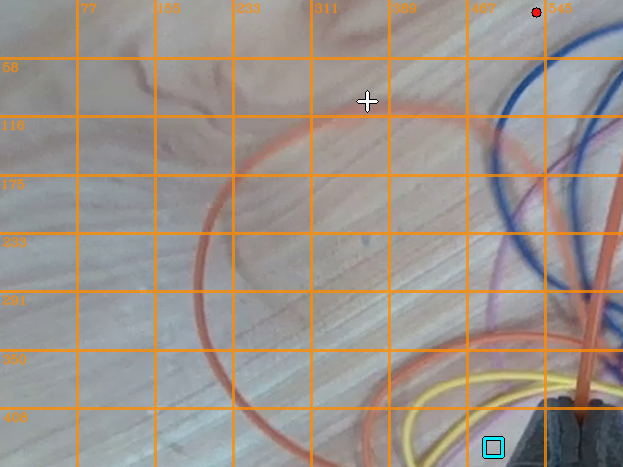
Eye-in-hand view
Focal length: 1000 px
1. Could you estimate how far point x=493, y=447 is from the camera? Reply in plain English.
Its depth is about 26.2 centimeters.
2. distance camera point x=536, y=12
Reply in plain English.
It's roughly 24.3 centimeters from the lens.
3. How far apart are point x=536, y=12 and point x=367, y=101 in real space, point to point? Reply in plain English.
Looks like 4.6 centimeters.
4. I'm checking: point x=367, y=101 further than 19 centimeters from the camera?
yes
